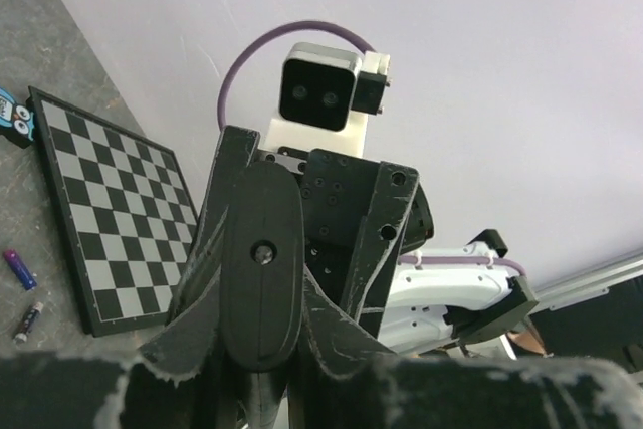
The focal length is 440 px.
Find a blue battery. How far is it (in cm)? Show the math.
Location: (15, 262)
Edges: (7, 250), (31, 287)
Span in pixels = √((31 - 7)² + (287 - 250)²) = 44 px
True span ≈ 4.2 cm
Distance from the camera = focal length · true span / span in pixels = 440 · 4.2 / 44 = 42.0 cm
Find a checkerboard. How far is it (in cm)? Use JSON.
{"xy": [125, 210], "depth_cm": 58.9}
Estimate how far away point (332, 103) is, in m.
0.257
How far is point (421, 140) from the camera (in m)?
0.753
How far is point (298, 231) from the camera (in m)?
0.081
